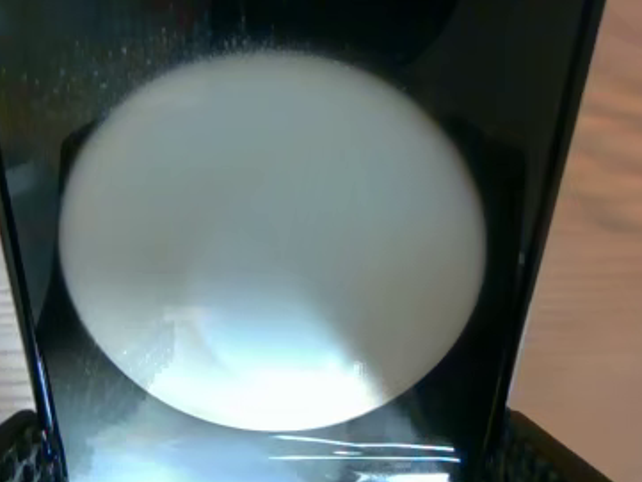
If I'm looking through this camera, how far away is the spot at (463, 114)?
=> Roughly 7 centimetres.
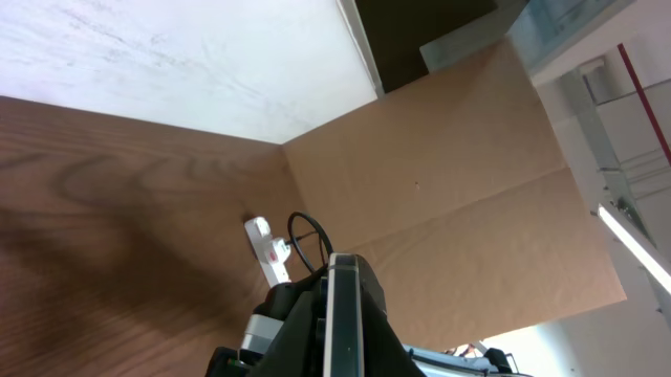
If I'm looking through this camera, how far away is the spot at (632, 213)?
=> Roughly 283 centimetres.
